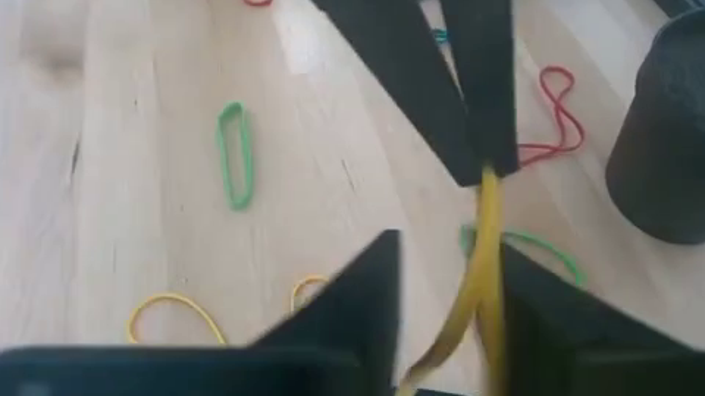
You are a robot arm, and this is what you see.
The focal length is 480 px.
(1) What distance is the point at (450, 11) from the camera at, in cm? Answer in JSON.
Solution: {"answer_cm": 6.8}
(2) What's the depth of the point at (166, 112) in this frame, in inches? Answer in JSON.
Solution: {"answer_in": 13.2}
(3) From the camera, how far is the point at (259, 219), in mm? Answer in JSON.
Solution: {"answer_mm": 291}
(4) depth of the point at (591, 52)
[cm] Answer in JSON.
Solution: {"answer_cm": 37.0}
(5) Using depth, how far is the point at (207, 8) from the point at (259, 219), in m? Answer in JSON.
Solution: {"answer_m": 0.204}
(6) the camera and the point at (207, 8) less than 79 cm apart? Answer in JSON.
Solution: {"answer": true}
